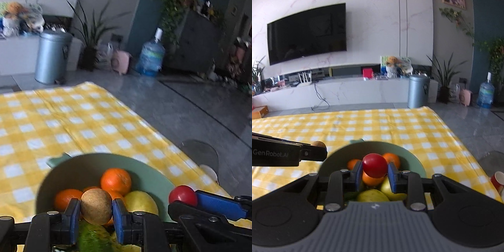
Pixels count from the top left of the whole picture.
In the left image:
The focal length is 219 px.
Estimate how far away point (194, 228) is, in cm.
8.4
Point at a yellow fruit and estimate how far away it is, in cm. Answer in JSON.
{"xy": [141, 203], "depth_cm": 28.2}
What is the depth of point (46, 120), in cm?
48.3
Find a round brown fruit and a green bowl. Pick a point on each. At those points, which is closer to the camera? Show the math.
Round brown fruit: at (96, 210), depth ≈ 14.7 cm
Green bowl: at (68, 170), depth ≈ 28.6 cm
Depths: 14.7 < 28.6
Closer to the camera: round brown fruit
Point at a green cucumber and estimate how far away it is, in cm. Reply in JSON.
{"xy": [96, 245], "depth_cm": 19.5}
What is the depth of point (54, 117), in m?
0.503
